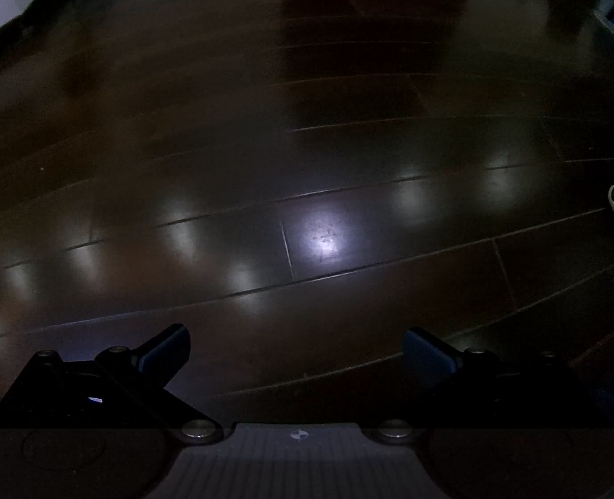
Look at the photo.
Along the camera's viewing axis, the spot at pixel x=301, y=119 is 52 cm out.
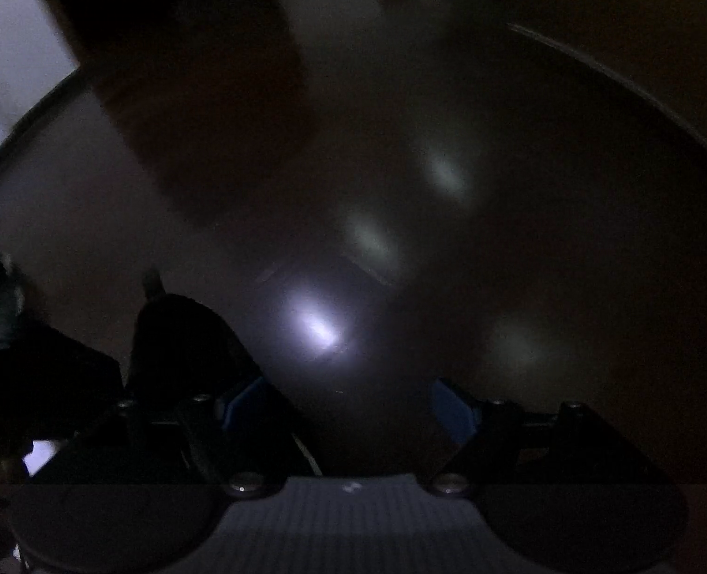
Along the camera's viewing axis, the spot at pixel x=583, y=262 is 34 cm out.
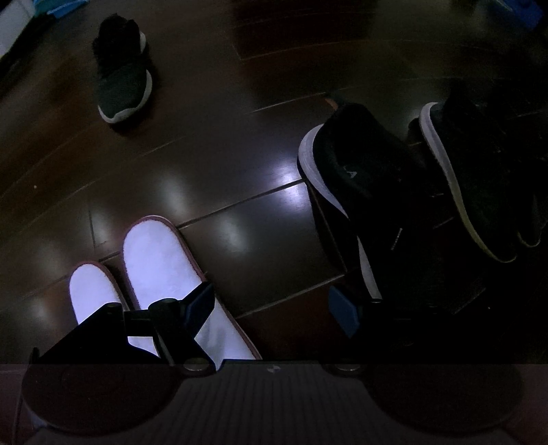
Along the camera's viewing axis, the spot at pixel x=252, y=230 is 29 cm out.
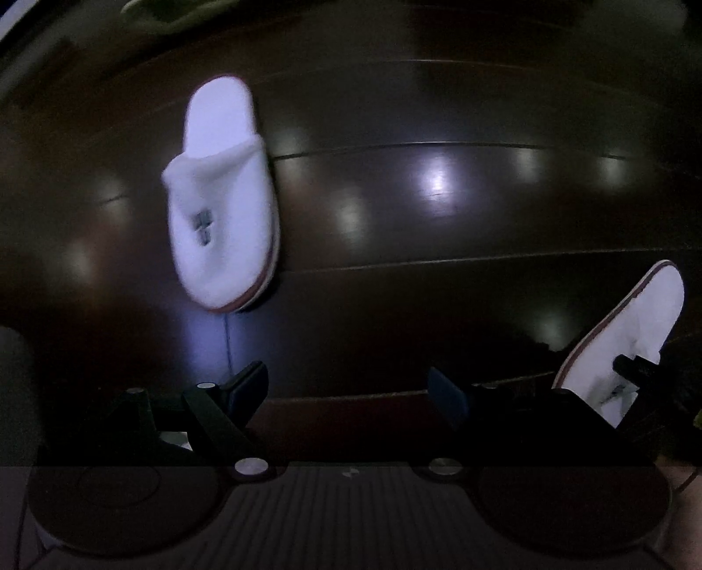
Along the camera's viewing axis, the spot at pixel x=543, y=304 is 28 cm out.
